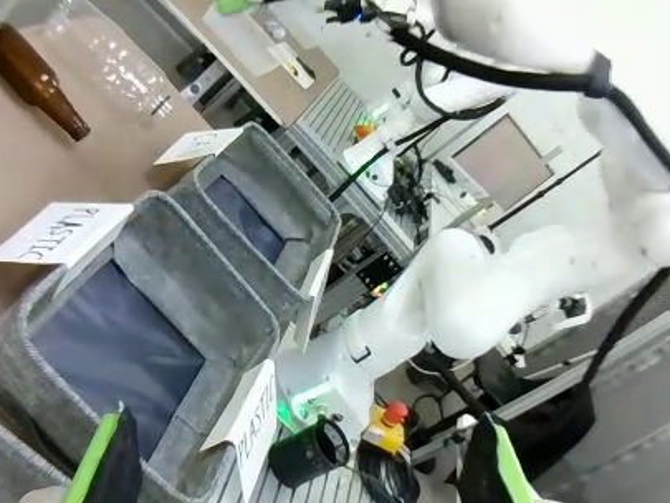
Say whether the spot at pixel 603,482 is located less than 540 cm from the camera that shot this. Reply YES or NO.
YES
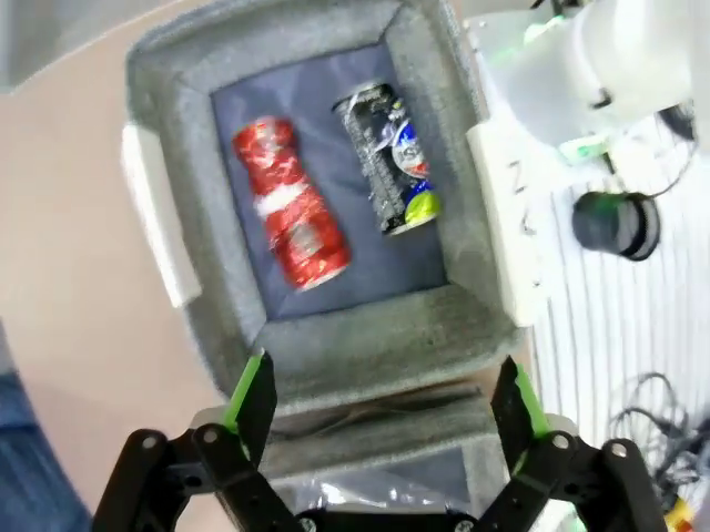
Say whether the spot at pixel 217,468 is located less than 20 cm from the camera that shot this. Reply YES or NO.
YES
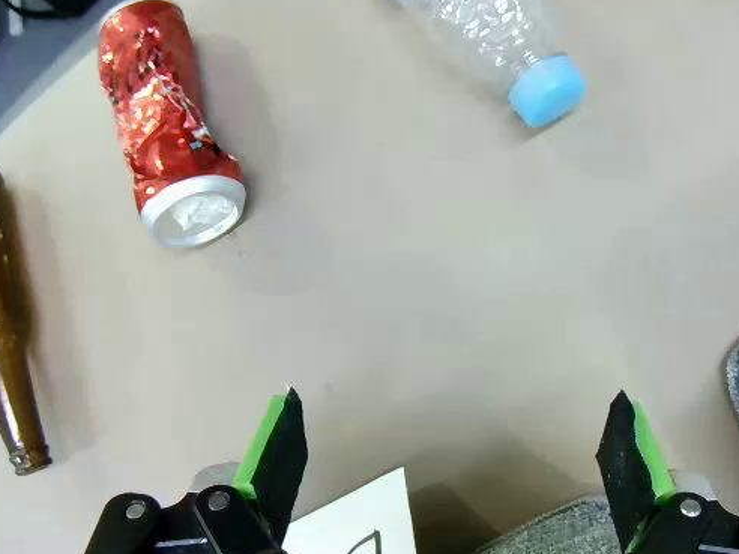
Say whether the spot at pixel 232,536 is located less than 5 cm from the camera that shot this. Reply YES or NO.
NO
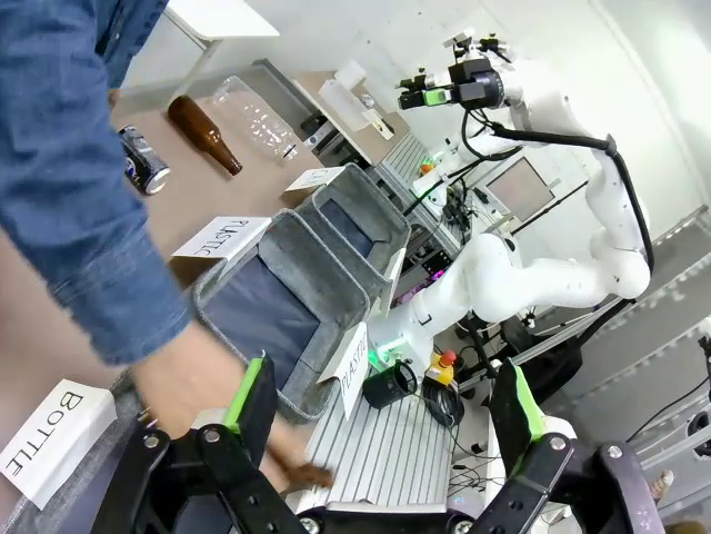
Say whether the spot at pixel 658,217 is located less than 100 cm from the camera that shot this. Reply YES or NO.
NO
